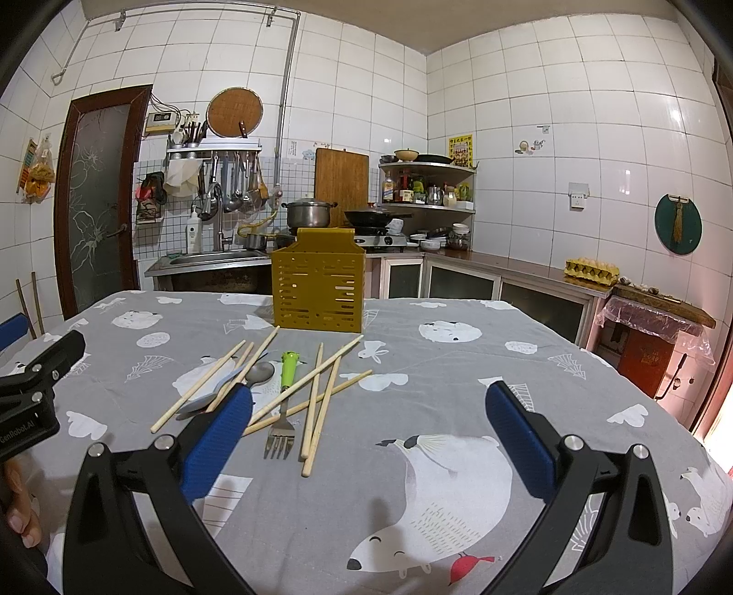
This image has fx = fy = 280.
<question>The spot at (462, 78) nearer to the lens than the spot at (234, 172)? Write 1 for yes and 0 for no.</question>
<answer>0</answer>
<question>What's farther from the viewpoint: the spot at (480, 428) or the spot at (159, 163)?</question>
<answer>The spot at (159, 163).</answer>
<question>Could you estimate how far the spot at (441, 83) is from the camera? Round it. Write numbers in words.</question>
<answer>One hundred ninety-five centimetres.</answer>
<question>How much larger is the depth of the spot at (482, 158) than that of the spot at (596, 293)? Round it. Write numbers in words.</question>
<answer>Ninety-five centimetres.</answer>
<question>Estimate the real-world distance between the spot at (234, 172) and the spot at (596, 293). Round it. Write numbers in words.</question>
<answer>One hundred ninety-eight centimetres.</answer>
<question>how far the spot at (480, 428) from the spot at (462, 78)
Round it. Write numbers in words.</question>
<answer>Two hundred sixty-three centimetres.</answer>
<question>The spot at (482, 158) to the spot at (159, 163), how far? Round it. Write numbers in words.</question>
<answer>Two hundred twenty-three centimetres.</answer>
